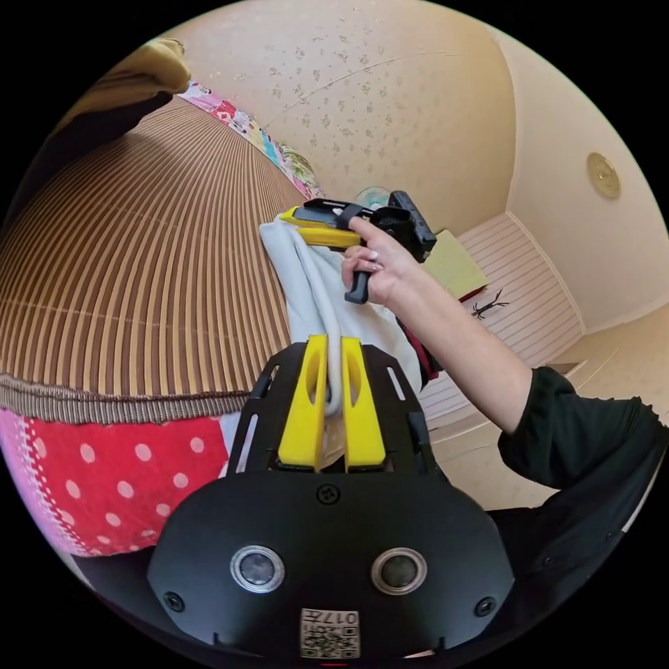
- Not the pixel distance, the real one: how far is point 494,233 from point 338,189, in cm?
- About 249.1 cm apart.
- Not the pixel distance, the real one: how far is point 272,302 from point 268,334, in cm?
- About 4.7 cm apart.
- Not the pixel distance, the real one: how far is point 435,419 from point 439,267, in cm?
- About 204.3 cm apart.
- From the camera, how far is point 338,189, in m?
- 1.396 m or so.
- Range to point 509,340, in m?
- It's roughly 2.065 m from the lens.
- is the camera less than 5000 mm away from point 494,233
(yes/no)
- yes
